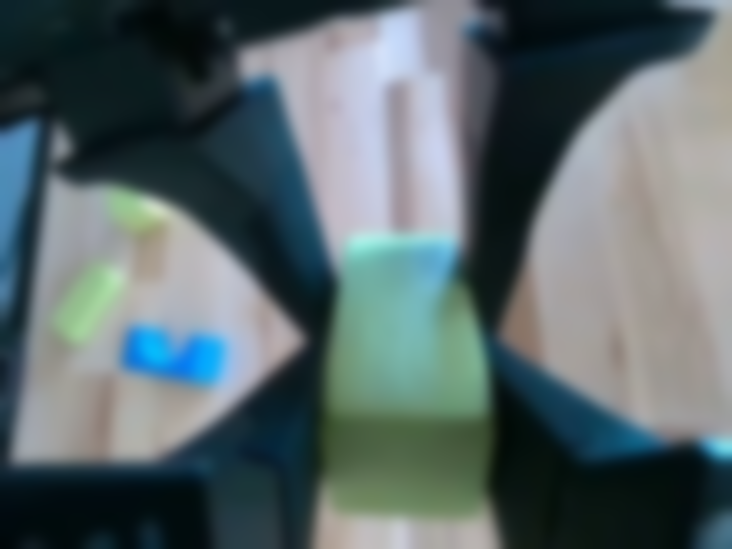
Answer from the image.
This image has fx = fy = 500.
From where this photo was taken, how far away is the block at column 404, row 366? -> 89 mm
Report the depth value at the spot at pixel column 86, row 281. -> 381 mm
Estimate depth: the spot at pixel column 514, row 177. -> 93 mm
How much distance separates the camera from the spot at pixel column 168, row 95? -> 75 mm
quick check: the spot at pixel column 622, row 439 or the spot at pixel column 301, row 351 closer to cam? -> the spot at pixel column 622, row 439
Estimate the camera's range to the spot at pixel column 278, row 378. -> 83 mm
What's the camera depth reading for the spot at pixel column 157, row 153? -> 79 mm
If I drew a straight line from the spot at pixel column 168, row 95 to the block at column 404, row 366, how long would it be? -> 60 mm
